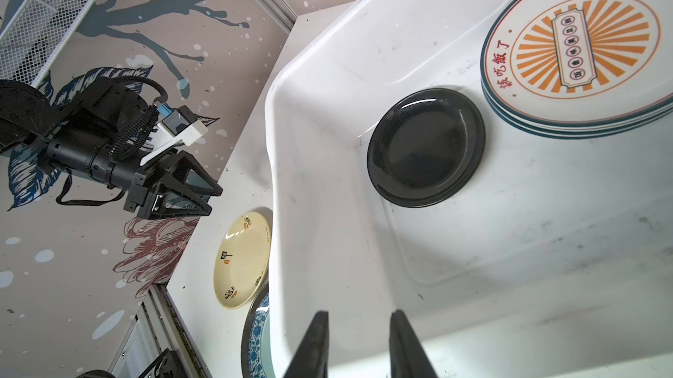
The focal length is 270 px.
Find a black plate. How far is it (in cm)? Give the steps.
Position in the image: (426, 149)
Endpoints: (380, 194), (472, 102)
Size in pixels = √((472 - 380)² + (194 - 102)²) = 130 px
Real size ≈ 14.7 cm
Distance from the camera = focal length × real size / size in pixels = 270 × 14.7 / 130 = 30.5 cm
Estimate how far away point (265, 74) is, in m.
0.743
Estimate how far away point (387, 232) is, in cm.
33.0
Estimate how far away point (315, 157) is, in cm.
33.1
